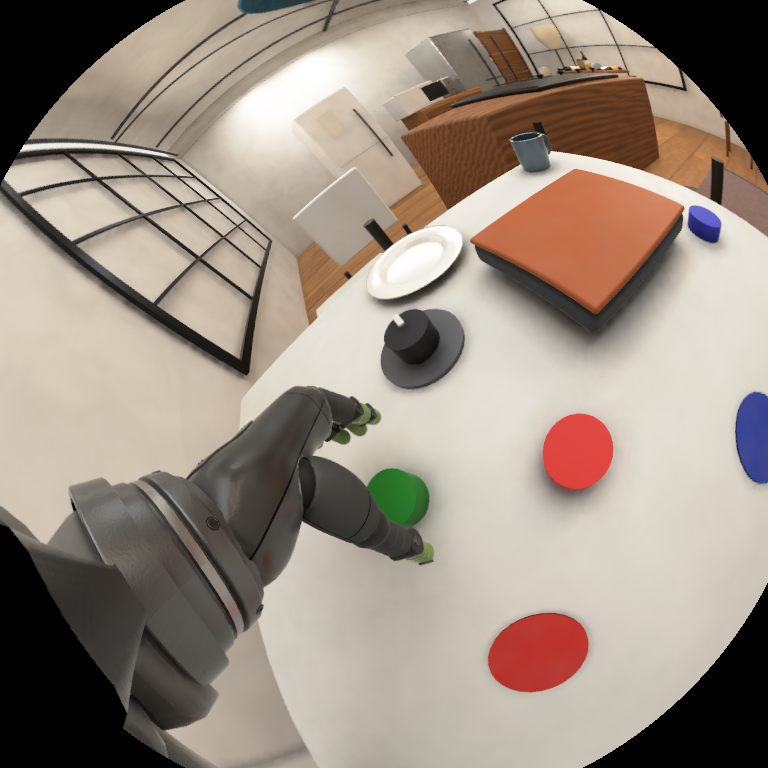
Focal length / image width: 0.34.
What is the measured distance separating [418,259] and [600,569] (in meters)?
0.451

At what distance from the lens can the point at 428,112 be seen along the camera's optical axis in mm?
1808

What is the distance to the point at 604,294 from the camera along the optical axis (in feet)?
0.472

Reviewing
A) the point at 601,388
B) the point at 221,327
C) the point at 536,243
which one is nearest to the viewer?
the point at 601,388

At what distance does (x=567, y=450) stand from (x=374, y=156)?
3.338 m

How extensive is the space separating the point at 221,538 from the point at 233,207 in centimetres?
406.8

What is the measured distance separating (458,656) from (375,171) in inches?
136.37

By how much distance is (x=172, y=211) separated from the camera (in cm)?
123.1

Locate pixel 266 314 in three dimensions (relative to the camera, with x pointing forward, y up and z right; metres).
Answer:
(1.669, 0.491, -0.829)

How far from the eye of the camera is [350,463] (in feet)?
0.943

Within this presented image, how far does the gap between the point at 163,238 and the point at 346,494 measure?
1862 mm

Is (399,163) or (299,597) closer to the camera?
(299,597)

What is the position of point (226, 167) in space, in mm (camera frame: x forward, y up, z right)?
(2484, 3322, -2416)

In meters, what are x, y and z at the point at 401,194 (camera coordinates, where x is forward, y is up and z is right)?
(2.599, 2.316, 0.214)

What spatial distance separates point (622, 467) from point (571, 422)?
0.061m

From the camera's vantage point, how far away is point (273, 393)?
47.5cm

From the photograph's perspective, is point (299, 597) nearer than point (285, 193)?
Yes

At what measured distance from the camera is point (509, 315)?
25.2 cm

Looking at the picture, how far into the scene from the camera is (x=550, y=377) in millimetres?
199

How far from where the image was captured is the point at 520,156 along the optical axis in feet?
1.062

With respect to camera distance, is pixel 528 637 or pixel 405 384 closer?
pixel 528 637

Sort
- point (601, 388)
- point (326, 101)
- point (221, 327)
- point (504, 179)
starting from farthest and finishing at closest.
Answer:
1. point (326, 101)
2. point (221, 327)
3. point (504, 179)
4. point (601, 388)

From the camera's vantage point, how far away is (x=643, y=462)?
4.71 inches
